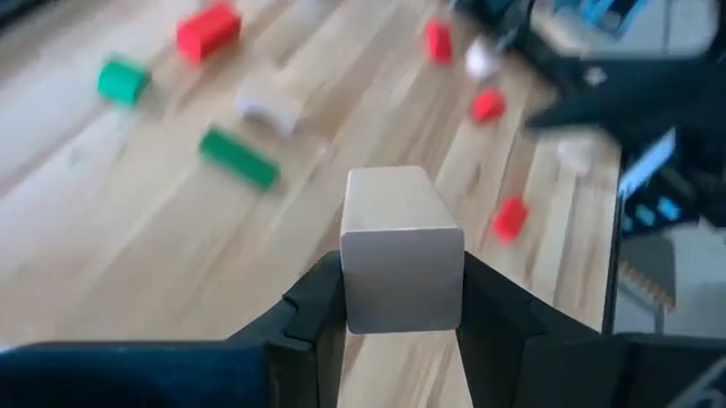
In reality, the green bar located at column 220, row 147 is 1.1 inches wide.
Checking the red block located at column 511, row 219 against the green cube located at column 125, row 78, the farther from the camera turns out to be the red block.
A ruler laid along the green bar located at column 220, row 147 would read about 3.0 inches.
